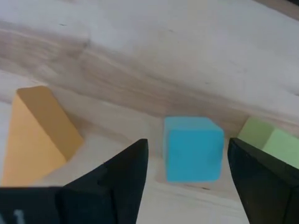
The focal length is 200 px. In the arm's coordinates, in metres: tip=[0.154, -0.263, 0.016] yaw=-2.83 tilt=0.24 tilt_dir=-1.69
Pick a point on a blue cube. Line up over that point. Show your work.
Blue cube: at (192, 148)
Going straight down, the gripper lands at: (190, 147)
Offset right in the image ≈ -0.001 m
Offset up in the image ≈ 0.003 m
Image right, in the arm's axes = (cos(yaw), sin(yaw)) = (cos(-2.83), sin(-2.83)) = (-0.952, -0.307)
Image up, in the arm's axes = (-sin(yaw), cos(yaw)) = (0.307, -0.952)
Move = offset right · image right + offset up · image up = -0.001 · (-0.952, -0.307) + 0.003 · (0.307, -0.952) = (0.002, -0.003) m
Goal = tip + move = (0.154, -0.263) + (0.002, -0.003) = (0.156, -0.266) m
Distance to move = √(0.002² + (-0.003)²) = 0.004 m
Lined up to begin with (within 0.02 m)? 0.004 < 0.02, so yes
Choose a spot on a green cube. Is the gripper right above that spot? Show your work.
Green cube: at (276, 142)
Going straight down, the gripper lands at: (190, 147)
Offset right in the image ≈ 0.048 m
Offset up in the image ≈ 0.002 m
Image right, in the arm's axes = (cos(yaw), sin(yaw)) = (cos(-2.83), sin(-2.83)) = (-0.952, -0.307)
Image up, in the arm's axes = (-sin(yaw), cos(yaw)) = (0.307, -0.952)
Move = offset right · image right + offset up · image up = 0.048 · (-0.952, -0.307) + 0.002 · (0.307, -0.952) = (-0.045, -0.017) m
Goal = tip + move = (0.154, -0.263) + (-0.045, -0.017) = (0.109, -0.280) m
Distance to move = √((-0.045)² + (-0.017)²) = 0.048 m
Lined up (within 0.02 m)? 0.048 ≥ 0.02, so no
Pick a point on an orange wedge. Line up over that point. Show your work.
Orange wedge: at (38, 131)
Going straight down, the gripper lands at: (190, 147)
Offset right in the image ≈ -0.075 m
Offset up in the image ≈ 0.012 m
Image right, in the arm's axes = (cos(yaw), sin(yaw)) = (cos(-2.83), sin(-2.83)) = (-0.952, -0.307)
Image up, in the arm's axes = (-sin(yaw), cos(yaw)) = (0.307, -0.952)
Move = offset right · image right + offset up · image up = -0.075 · (-0.952, -0.307) + 0.012 · (0.307, -0.952) = (0.075, 0.012) m
Goal = tip + move = (0.154, -0.263) + (0.075, 0.012) = (0.229, -0.251) m
Distance to move = √(0.075² + 0.012²) = 0.076 m
Lined up to begin with (within 0.02 m)? 0.076 ≥ 0.02, so no
